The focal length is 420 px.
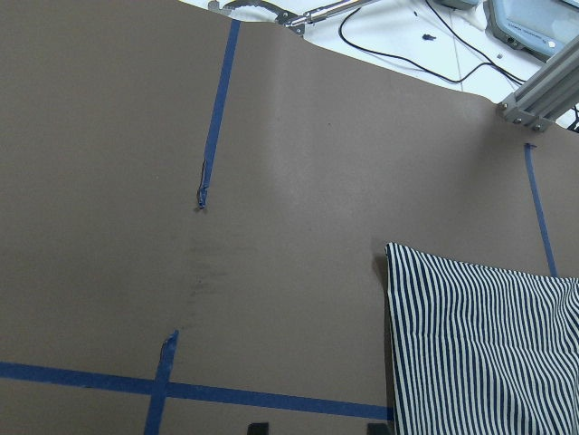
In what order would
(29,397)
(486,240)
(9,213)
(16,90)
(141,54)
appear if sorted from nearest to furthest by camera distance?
(29,397)
(9,213)
(16,90)
(141,54)
(486,240)

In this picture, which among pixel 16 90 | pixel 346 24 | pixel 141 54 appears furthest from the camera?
pixel 346 24

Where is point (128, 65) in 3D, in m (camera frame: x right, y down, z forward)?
(-0.159, -0.152, 0.415)

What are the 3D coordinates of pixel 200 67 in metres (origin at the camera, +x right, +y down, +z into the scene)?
(-0.094, -0.160, 0.441)

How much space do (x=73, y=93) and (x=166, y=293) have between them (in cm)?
20.6

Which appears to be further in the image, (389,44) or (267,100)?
(389,44)

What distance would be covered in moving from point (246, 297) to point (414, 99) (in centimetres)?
33.8

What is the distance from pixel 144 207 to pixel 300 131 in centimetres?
18.2

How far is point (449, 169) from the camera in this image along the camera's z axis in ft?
1.613

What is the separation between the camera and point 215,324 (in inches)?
13.16

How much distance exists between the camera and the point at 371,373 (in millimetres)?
355

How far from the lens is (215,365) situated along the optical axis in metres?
0.321

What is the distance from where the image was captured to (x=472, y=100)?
0.559m

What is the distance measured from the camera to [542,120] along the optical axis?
549 mm

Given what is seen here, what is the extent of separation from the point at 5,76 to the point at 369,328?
39.1 centimetres

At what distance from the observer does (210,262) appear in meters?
0.355

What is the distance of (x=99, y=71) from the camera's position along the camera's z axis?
15.80 inches

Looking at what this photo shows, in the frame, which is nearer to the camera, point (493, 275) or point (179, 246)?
point (179, 246)

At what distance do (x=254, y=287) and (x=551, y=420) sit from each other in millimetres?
300

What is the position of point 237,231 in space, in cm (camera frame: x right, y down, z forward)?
(-4.7, 1.0, 37.4)

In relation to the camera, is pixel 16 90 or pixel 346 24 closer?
pixel 16 90

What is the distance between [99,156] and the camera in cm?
36.5

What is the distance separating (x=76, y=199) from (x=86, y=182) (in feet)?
0.057
